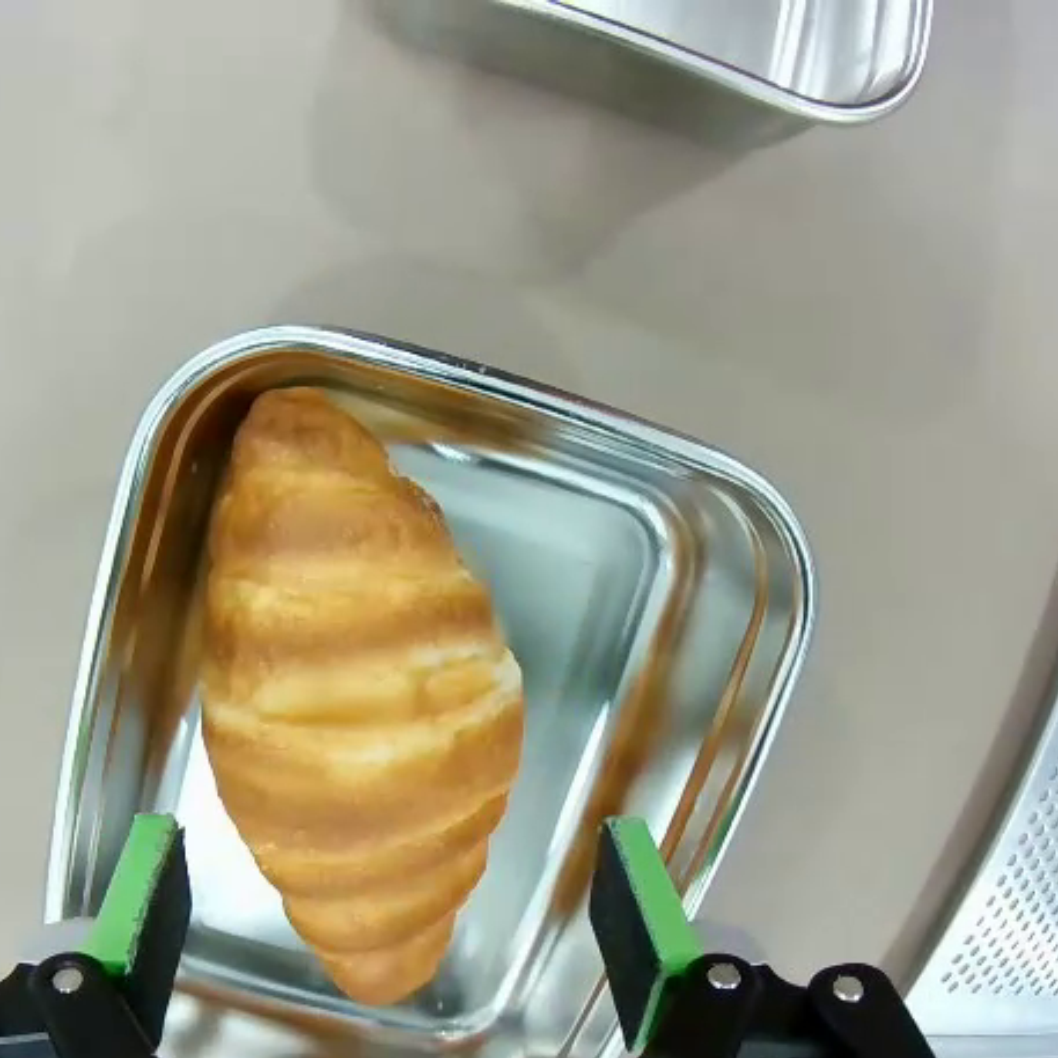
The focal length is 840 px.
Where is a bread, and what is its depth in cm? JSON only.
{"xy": [357, 767], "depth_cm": 16.1}
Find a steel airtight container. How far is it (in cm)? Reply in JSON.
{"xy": [605, 559], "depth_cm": 19.3}
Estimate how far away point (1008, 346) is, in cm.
18.5
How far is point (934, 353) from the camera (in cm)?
18.6
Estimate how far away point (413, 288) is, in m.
0.18
